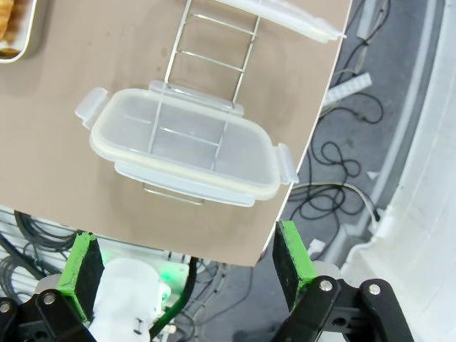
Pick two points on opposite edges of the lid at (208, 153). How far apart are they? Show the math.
Physical size: about 20.9 cm
Endpoints: (95, 121), (296, 178)
Size in pixels = sqrt((296 - 95)^2 + (178 - 121)^2) = 209 px
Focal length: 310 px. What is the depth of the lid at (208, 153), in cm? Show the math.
Depth = focal length * physical size / size in pixels = 310 * 20.9 / 209 = 31.0 cm
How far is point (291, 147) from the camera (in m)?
0.415
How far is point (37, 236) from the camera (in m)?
0.600
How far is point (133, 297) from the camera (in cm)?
54.6
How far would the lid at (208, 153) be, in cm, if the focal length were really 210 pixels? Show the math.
Depth = focal length * physical size / size in pixels = 210 * 20.9 / 209 = 21.0 cm
